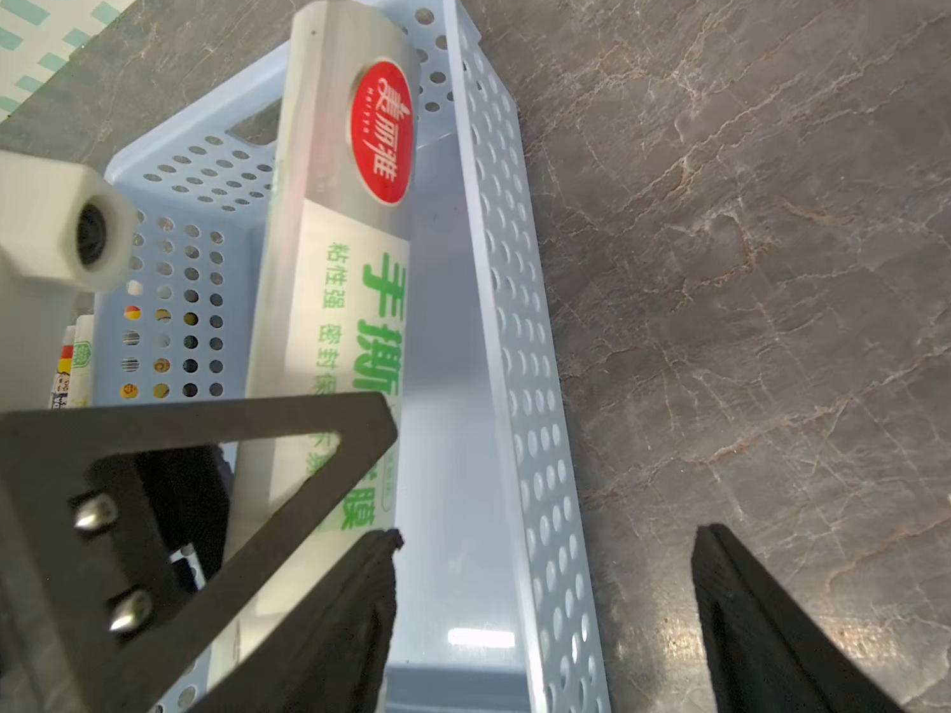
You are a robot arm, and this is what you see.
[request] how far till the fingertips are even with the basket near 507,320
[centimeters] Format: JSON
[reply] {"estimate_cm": 8.2}
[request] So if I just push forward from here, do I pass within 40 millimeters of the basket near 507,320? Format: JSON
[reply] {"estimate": true}
